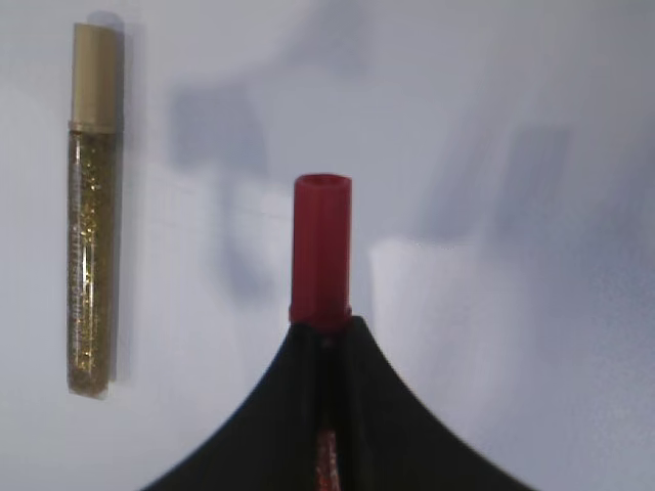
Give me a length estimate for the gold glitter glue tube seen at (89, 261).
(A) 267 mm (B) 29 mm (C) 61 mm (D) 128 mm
(D)

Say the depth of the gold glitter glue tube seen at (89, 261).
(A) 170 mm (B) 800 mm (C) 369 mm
(A)

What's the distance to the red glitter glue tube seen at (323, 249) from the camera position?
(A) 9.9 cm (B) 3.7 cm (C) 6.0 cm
(A)

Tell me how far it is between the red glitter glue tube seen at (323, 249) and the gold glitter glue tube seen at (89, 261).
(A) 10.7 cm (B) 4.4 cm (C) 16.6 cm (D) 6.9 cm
(A)

